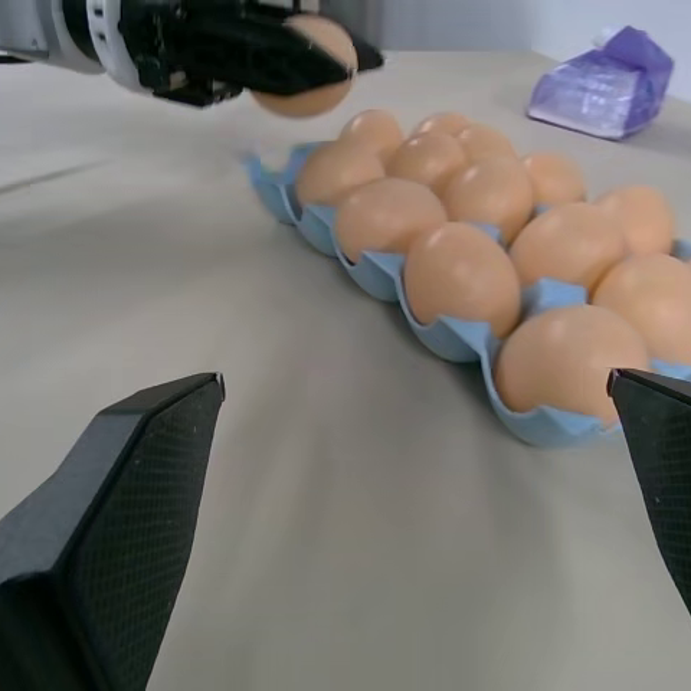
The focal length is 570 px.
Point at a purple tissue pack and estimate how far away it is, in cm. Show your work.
Position in the image: (603, 82)
Opposite edges: (552, 124), (670, 57)
Size in the image = sqrt((670 - 552)^2 + (124 - 57)^2) = 136 px
Actual size ≈ 13.5 cm
Distance from the camera = focal length * actual size / size in the image = 570 * 13.5 / 136 = 56.6 cm
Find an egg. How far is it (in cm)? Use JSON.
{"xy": [301, 104], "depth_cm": 26.7}
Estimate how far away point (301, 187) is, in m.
0.260
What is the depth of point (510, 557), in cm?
15.3
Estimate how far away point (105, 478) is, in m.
0.063
